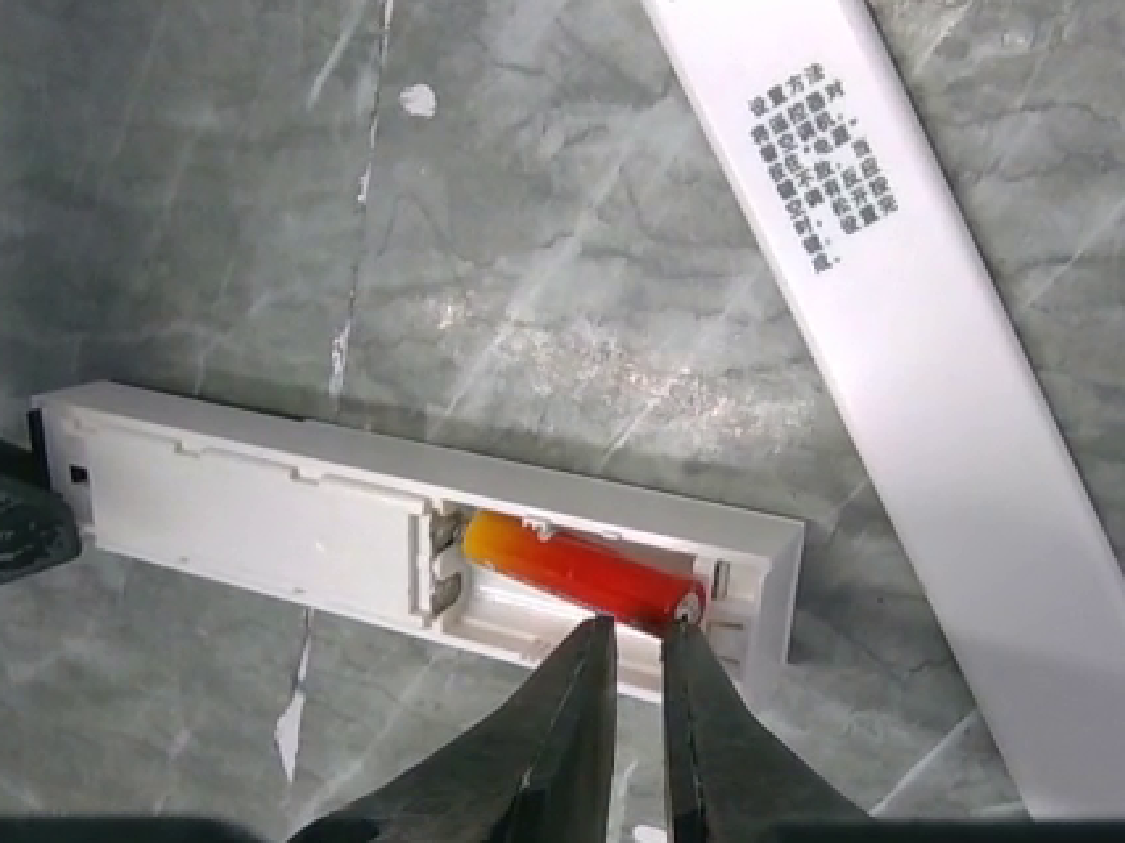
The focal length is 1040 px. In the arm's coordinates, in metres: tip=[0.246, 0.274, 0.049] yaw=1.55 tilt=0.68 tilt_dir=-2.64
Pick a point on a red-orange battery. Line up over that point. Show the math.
Red-orange battery: at (570, 567)
Where the gripper would land: (647, 637)
Gap right in the picture: about -0.014 m
Gap up in the picture: about 0.008 m
Picture right, in the arm's axes = (cos(yaw), sin(yaw)) = (cos(1.55), sin(1.55)) = (0.021, 1.000)
Picture up, in the arm's axes = (-sin(yaw), cos(yaw)) = (-1.000, 0.021)
Move = gap right * picture right + gap up * picture up = -0.014 * (0.021, 1.000) + 0.008 * (-1.000, 0.021) = (-0.008, -0.014) m
New position = tip + move = (0.246, 0.274) + (-0.008, -0.014) = (0.238, 0.260) m
Length of the move = sqrt((-0.008)^2 + (-0.014)^2) = 0.016 m
Lined up before the move (within 0.02 m)? 0.016 < 0.02, so yes
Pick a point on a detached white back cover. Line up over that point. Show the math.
Detached white back cover: at (757, 9)
Where the gripper would land: (647, 637)
Gap right in the picture: about 0.006 m
Gap up in the picture: about 0.087 m
Picture right, in the arm's axes = (cos(yaw), sin(yaw)) = (cos(1.55), sin(1.55)) = (0.021, 1.000)
Picture up, in the arm's axes = (-sin(yaw), cos(yaw)) = (-1.000, 0.021)
Move = gap right * picture right + gap up * picture up = 0.006 * (0.021, 1.000) + 0.087 * (-1.000, 0.021) = (-0.087, 0.008) m
New position = tip + move = (0.246, 0.274) + (-0.087, 0.008) = (0.159, 0.282) m
Length of the move = sqrt((-0.087)^2 + 0.008^2) = 0.087 m
Lined up before the move (within 0.02 m)? 0.087 >= 0.02, so no
